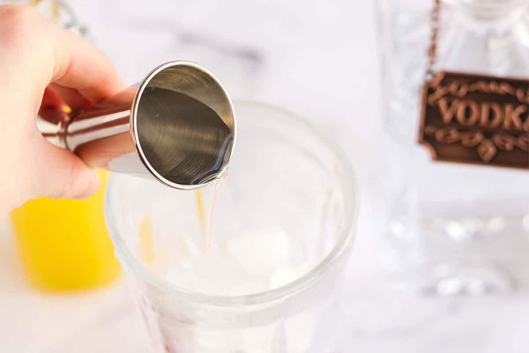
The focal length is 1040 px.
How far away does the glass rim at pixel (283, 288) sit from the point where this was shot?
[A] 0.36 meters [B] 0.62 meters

A

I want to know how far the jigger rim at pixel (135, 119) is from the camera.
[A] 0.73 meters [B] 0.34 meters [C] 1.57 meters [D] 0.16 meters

B

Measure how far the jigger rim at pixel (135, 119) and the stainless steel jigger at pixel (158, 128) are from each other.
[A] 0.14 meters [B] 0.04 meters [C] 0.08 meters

B

